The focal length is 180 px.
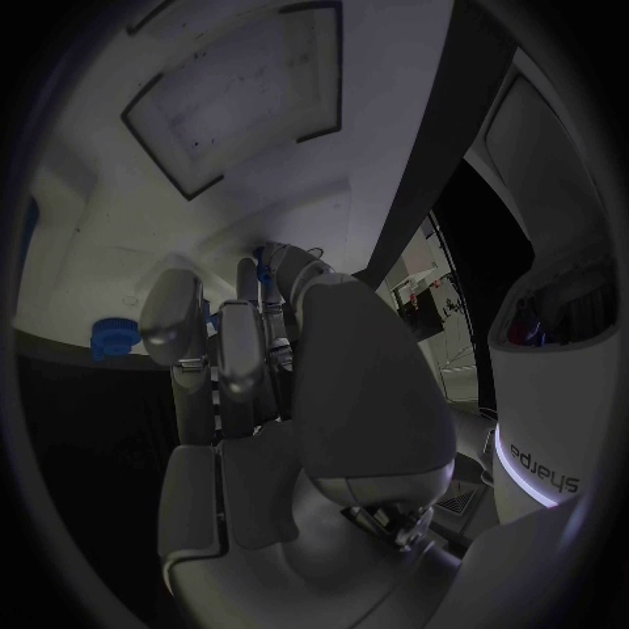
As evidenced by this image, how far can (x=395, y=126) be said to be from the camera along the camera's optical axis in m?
0.073

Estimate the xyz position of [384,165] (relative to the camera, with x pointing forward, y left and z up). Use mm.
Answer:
(99, -51, 82)

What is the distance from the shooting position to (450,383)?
3.112 meters

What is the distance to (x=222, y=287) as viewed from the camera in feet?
0.511

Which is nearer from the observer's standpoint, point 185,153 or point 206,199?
point 185,153

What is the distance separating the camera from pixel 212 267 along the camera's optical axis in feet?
0.401

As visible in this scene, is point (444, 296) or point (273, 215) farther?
point (444, 296)

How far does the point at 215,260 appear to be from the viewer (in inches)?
4.58

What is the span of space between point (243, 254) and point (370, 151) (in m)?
0.104

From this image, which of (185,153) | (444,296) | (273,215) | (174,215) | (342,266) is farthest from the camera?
(444,296)

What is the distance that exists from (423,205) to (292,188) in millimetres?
156

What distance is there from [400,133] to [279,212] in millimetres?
87

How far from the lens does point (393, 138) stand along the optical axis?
0.080 m

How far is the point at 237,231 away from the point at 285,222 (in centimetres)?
3.1

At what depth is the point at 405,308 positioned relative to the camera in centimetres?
174.0

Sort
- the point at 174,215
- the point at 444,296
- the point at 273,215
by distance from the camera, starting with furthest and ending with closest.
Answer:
the point at 444,296 > the point at 273,215 > the point at 174,215

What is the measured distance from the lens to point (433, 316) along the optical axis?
1.543 metres

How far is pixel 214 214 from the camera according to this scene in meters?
0.089

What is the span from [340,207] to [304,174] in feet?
0.117

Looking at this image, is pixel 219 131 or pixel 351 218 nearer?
pixel 219 131

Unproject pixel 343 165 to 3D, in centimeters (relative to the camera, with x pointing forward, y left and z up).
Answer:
(9.2, -2.0, 7.2)

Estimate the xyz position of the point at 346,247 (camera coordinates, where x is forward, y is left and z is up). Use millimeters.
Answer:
(182, -38, 58)

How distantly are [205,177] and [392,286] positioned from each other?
169.8 cm
